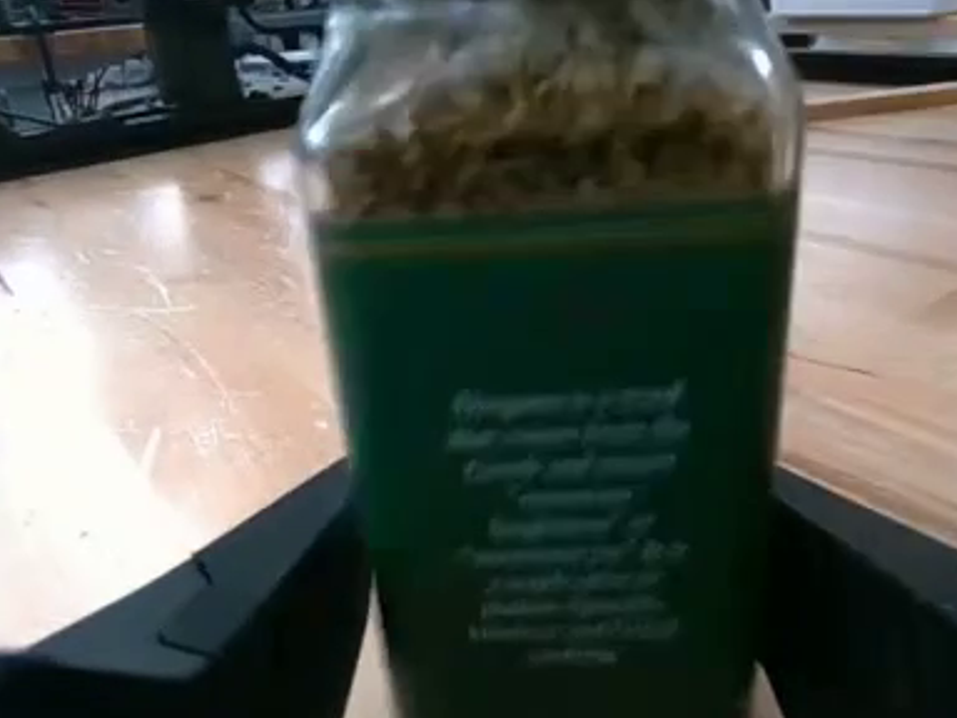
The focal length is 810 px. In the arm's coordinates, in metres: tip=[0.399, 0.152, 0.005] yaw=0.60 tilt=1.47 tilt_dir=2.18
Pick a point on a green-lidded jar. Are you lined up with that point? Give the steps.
Green-lidded jar: at (552, 120)
Where the gripper would land, going straight down: (573, 645)
Offset right in the image ≈ 0.001 m
Offset up in the image ≈ -0.024 m, after correcting for the viewing angle (in raw pixels, the point is above the landing spot)
Image right, in the arm's axes = (cos(yaw), sin(yaw)) = (cos(0.60), sin(0.60)) = (0.825, 0.565)
Image up, in the arm's axes = (-sin(yaw), cos(yaw)) = (-0.565, 0.825)
Move = offset right × image right + offset up × image up = 0.001 × (0.825, 0.565) + (-0.024) × (-0.565, 0.825) = (0.014, -0.019) m
New position = tip + move = (0.399, 0.152) + (0.014, -0.019) = (0.413, 0.133) m
Distance to move = √(0.014² + (-0.019)²) = 0.024 m
Lined up (within 0.02 m)? 0.024 ≥ 0.02, so no
